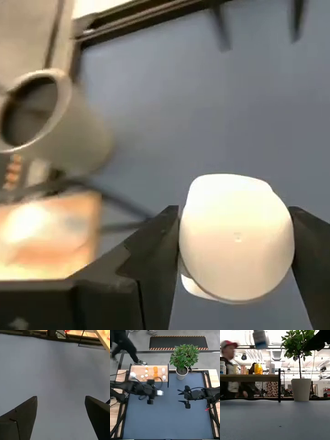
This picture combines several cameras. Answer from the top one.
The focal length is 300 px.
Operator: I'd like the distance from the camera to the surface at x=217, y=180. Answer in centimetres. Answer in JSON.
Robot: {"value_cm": 9.9}
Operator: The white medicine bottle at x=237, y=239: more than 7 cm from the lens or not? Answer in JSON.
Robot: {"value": true}
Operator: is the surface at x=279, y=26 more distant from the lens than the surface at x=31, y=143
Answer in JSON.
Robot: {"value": true}
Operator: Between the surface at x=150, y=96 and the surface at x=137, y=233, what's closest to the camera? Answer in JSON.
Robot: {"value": "surface at x=137, y=233"}
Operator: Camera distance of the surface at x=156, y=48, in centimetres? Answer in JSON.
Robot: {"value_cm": 58.4}
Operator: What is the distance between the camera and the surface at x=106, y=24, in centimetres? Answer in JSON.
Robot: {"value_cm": 66.3}
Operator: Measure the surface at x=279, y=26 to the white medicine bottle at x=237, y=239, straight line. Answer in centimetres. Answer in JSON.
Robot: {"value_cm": 49.9}
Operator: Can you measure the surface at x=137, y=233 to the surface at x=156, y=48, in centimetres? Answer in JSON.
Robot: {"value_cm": 55.7}
